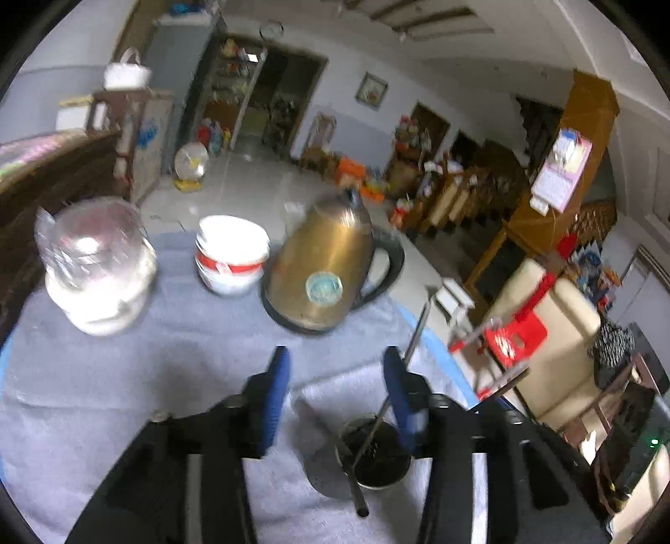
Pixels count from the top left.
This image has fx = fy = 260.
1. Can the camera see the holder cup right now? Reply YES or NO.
YES
